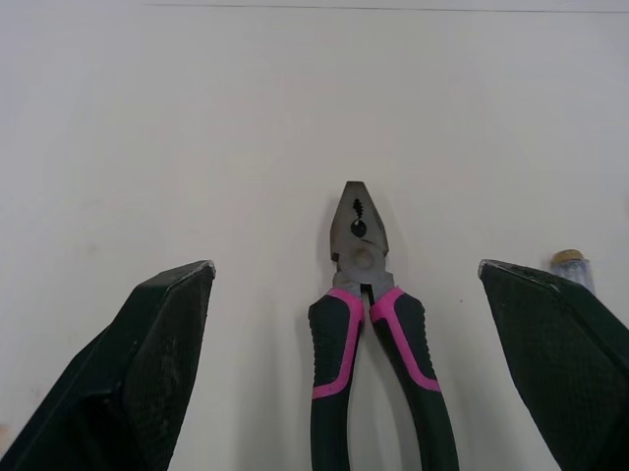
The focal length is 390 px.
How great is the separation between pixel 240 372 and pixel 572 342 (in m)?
0.126

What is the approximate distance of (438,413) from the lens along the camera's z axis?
142 mm

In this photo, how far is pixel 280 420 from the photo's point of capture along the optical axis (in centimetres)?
15.2

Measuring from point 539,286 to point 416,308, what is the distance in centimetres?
8.5

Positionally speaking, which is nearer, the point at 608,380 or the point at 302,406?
the point at 608,380

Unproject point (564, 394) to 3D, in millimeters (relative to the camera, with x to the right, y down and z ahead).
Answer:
(45, 29, 69)

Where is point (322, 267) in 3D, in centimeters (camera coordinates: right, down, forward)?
(0.3, 1.5, 18.5)

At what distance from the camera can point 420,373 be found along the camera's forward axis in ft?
0.484

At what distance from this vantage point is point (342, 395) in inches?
5.69

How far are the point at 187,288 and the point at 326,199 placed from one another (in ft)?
0.427

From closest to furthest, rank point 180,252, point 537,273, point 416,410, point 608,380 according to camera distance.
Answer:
point 608,380
point 537,273
point 416,410
point 180,252

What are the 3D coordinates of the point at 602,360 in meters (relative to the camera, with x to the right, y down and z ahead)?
(0.046, 0.020, 0.061)

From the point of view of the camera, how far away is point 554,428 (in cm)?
7.2

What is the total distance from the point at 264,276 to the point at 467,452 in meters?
0.110

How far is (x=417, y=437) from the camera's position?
0.151 meters

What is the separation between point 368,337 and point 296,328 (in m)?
0.032

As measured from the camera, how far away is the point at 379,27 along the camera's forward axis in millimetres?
283

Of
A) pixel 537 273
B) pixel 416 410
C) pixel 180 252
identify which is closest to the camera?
pixel 537 273

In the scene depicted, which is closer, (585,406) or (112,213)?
(585,406)

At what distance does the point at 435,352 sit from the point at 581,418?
10.4 cm

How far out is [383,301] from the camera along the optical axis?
0.524ft

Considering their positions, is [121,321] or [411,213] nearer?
[121,321]

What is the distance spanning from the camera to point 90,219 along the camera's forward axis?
19.2 cm
